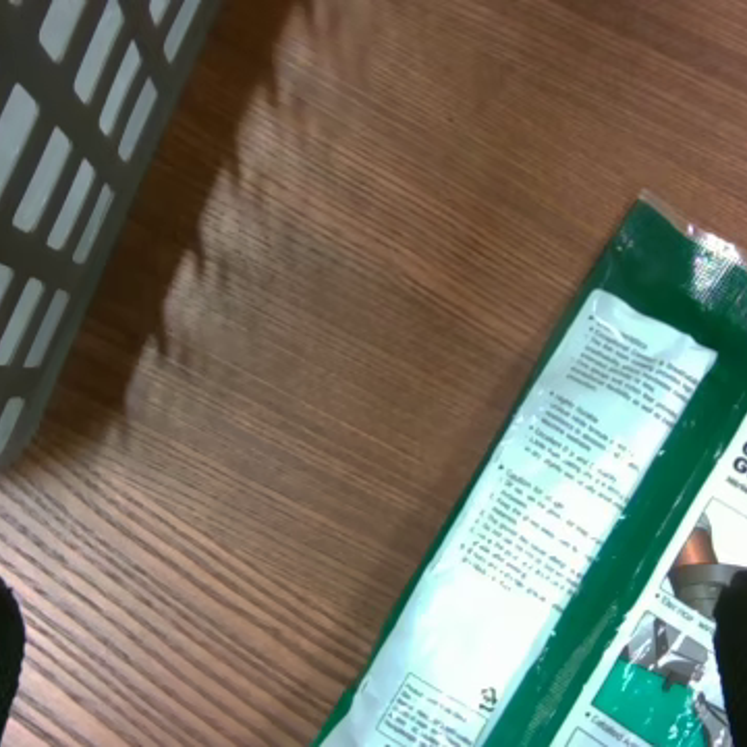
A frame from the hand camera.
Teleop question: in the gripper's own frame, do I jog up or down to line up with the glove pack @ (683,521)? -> down
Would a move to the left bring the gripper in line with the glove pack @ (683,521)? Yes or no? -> no
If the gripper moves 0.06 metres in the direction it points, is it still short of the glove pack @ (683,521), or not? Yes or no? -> yes
